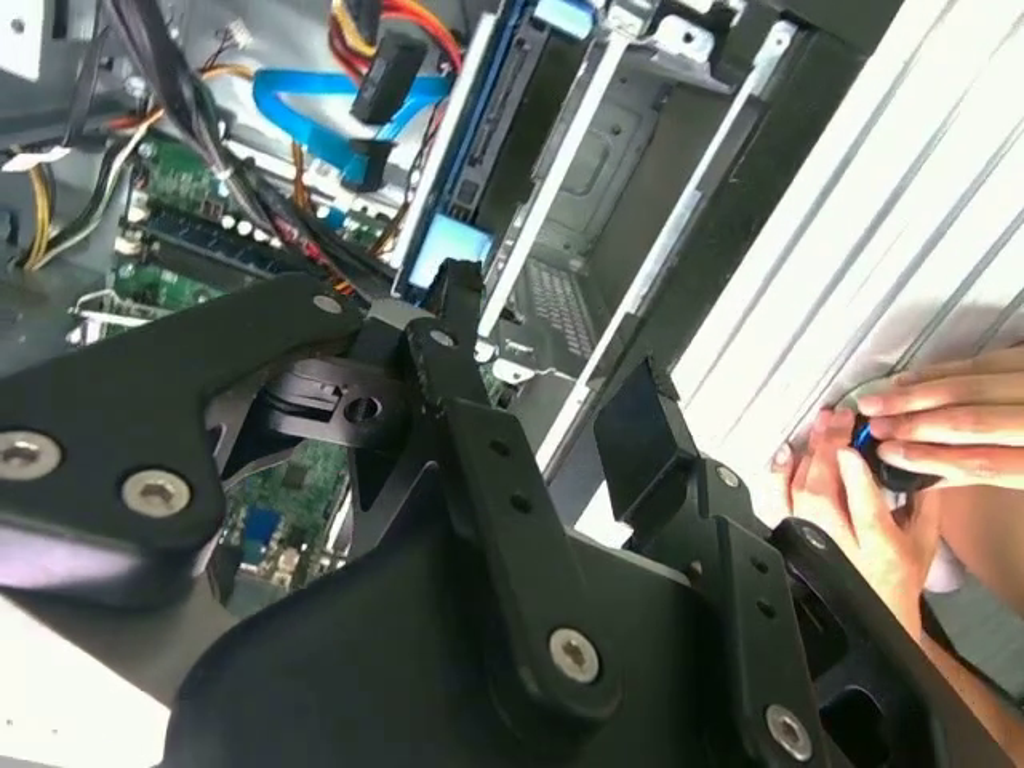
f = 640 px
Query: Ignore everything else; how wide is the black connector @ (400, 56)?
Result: Around 1.2 cm
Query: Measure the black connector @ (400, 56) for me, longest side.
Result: Around 2.5 cm
